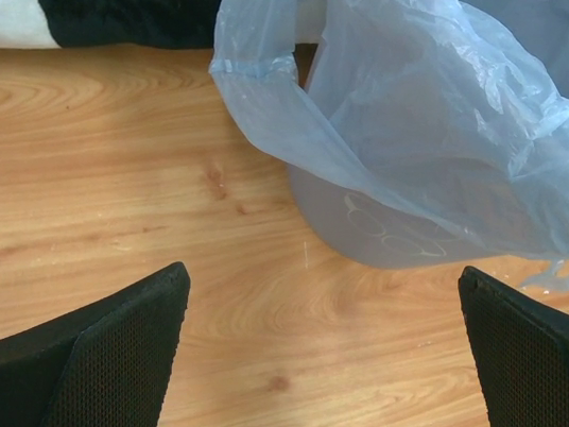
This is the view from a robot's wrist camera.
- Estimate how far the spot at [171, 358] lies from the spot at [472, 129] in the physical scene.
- Straight line: 11.3 cm.
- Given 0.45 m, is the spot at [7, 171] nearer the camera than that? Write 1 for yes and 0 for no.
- 1
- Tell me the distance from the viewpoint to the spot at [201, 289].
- It's roughly 36.6 cm from the lens.
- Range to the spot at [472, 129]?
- Estimated at 13.3 cm.
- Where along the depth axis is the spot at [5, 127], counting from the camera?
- 36.4 cm, roughly.
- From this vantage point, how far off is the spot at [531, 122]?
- About 12.5 cm.
